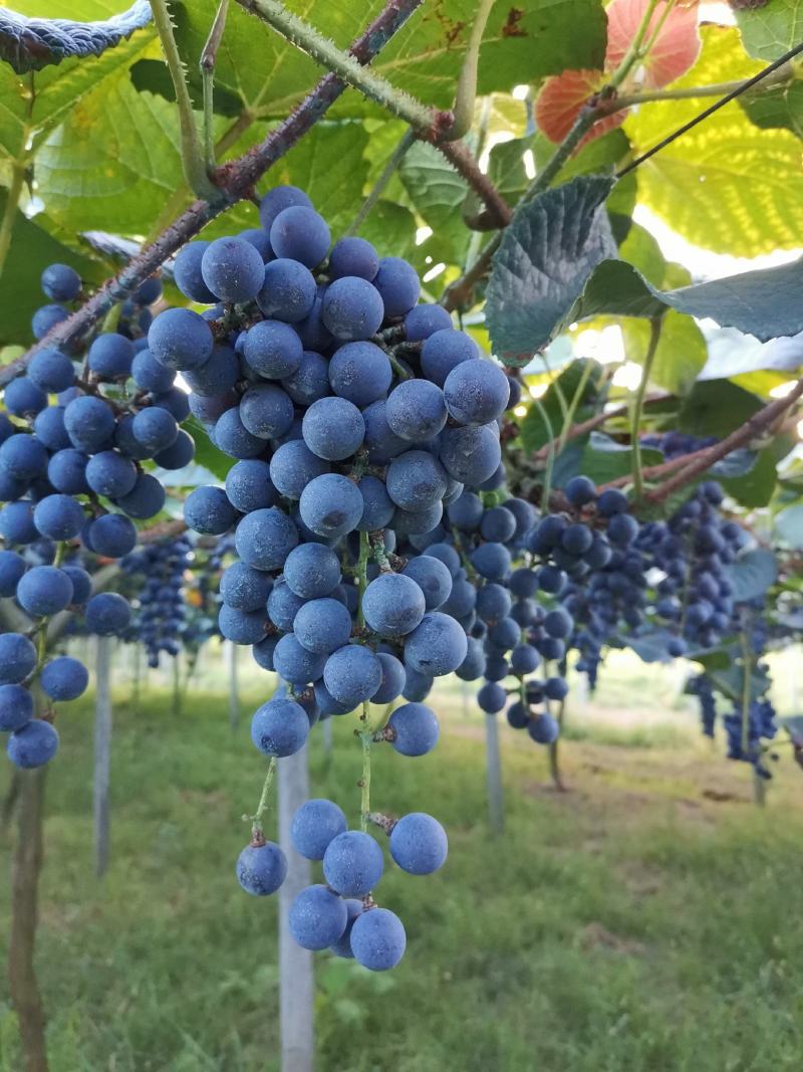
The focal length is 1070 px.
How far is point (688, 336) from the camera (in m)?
0.546
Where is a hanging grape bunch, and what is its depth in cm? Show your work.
Pixel: (336, 513)
Opposite edges: (299, 192), (368, 963)
Span in pixels = sqrt((368 - 299)**2 + (963 - 192)**2) = 774 px
Actual span ~ 20.8 cm
Depth = focal length * actual span / span in pixels = 1070 * 20.8 / 774 = 28.8 cm
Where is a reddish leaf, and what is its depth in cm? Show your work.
Pixel: (571, 104)
Opposite edges: (535, 109), (625, 112)
Span in pixels = sqrt((625 - 535)**2 + (112 - 109)**2) = 90 px
Actual span ~ 3.7 cm
Depth = focal length * actual span / span in pixels = 1070 * 3.7 / 90 = 44.0 cm
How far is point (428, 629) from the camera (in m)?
0.286
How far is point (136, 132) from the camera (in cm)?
43.0
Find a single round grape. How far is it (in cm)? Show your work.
Pixel: (352, 863)
Opposite edges: (351, 896), (354, 830)
Span in pixels = sqrt((354 - 351)**2 + (896 - 830)**2) = 66 px
Actual span ~ 1.7 cm
Depth = focal length * actual span / span in pixels = 1070 * 1.7 / 66 = 27.6 cm
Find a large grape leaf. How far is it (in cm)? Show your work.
Pixel: (546, 266)
Opposite edges: (499, 356), (593, 176)
Span in pixels = sqrt((593 - 499)**2 + (356 - 176)**2) = 203 px
Actual span ~ 6.1 cm
Depth = focal length * actual span / span in pixels = 1070 * 6.1 / 203 = 32.2 cm
